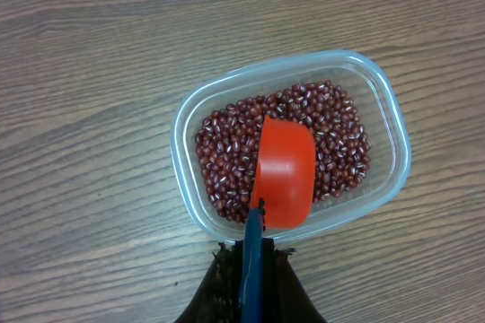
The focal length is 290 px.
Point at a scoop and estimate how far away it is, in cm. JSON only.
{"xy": [286, 160], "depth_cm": 15.0}
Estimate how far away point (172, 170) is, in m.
0.26
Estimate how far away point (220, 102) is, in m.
0.21
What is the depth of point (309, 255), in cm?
26.2
